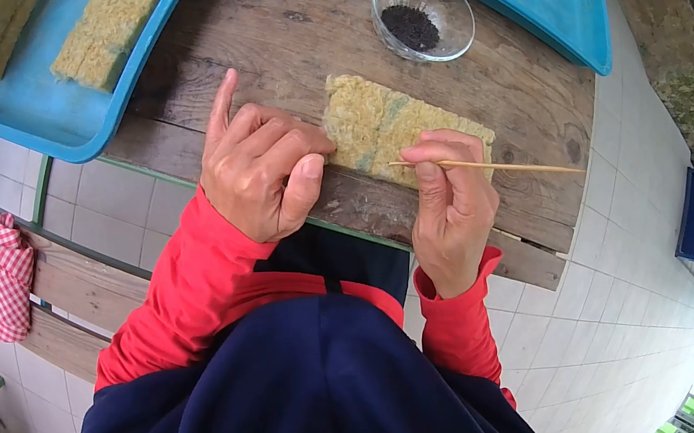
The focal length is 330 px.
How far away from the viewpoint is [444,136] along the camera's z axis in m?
0.224

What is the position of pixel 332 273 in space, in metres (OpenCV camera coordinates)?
(-0.020, 0.078, 0.441)

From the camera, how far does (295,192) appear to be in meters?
0.189

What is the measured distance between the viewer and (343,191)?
10.28 inches

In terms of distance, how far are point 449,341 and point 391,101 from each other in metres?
0.212

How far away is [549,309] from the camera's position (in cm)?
131.5

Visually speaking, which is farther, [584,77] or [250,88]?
[584,77]

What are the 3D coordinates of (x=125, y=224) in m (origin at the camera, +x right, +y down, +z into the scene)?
(-0.658, 0.024, 0.802)

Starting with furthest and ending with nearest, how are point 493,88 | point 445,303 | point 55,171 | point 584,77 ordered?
point 55,171
point 584,77
point 493,88
point 445,303

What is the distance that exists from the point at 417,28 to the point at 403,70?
0.045 meters

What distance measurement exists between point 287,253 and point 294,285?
2.24 inches

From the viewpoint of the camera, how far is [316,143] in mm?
203

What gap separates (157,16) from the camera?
165 mm

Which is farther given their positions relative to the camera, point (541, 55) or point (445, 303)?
point (541, 55)

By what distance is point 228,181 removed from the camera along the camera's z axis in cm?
18.3

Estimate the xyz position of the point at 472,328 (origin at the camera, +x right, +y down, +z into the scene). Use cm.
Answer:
(11.0, 9.8, 25.6)

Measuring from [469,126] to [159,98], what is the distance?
260 millimetres

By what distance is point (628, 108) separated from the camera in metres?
1.418

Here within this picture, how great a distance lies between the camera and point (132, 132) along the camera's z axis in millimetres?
211

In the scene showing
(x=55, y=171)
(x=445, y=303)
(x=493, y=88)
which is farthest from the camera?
(x=55, y=171)

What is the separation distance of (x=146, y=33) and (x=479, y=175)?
243mm

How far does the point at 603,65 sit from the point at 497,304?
3.713ft
